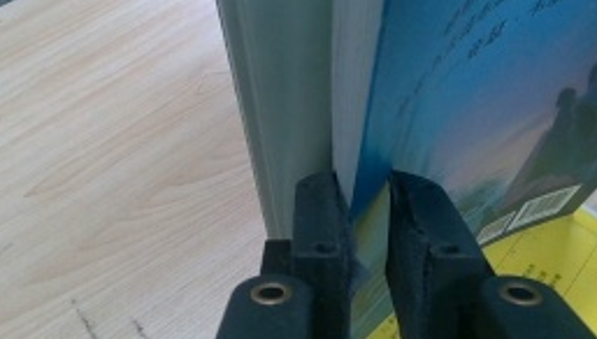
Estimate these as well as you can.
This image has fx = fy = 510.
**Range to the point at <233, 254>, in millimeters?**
285 mm

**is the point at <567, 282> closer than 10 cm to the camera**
no

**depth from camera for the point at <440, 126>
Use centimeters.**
10 cm

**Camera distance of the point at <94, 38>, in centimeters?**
39 cm

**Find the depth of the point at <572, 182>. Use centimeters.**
23 cm

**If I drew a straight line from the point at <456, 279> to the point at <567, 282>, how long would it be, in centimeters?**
21 cm

